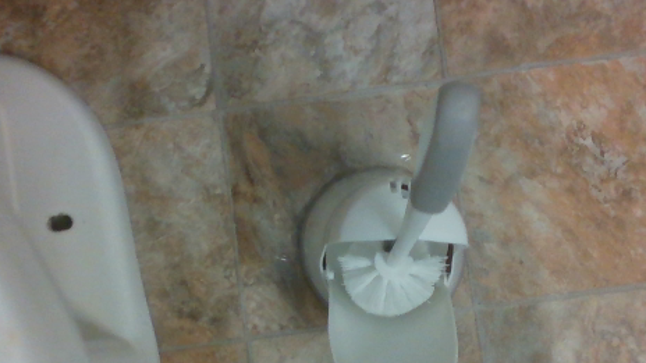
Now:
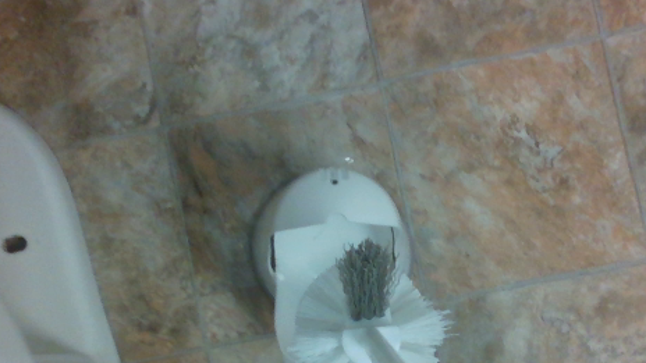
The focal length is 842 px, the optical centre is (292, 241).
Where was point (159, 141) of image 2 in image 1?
[214, 124]
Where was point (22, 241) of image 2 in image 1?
[68, 220]
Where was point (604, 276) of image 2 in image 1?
out of view
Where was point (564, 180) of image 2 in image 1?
[627, 191]
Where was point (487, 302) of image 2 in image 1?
[538, 311]
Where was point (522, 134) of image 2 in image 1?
[588, 142]
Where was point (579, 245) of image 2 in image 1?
[637, 261]
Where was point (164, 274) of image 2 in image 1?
[209, 261]
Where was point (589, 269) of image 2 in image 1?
[645, 285]
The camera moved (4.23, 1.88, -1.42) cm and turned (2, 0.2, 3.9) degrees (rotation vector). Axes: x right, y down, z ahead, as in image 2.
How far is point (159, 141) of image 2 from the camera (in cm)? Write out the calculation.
In image 1: (214, 124)
Lens distortion: small
Corrected for the turn = (214, 124) rotated by (-2, -0.2, -3.9) degrees = (205, 159)
Shift in x = 205 - 159 = 46 px
Pixels from centre = 205 - 292 = -87 px
Depth = (focal length * move right - pixels from centre * move ahead) / shift = (842 * 4.23 - (-87) * (-1.42)) / 46 = (3561.66 - 123.54) / 46 = 3438.12 / 46 = 74.7 cm
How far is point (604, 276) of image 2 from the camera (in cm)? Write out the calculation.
In image 1: out of view, so can't triangulate
Depth by eye ~ 73.7 cm
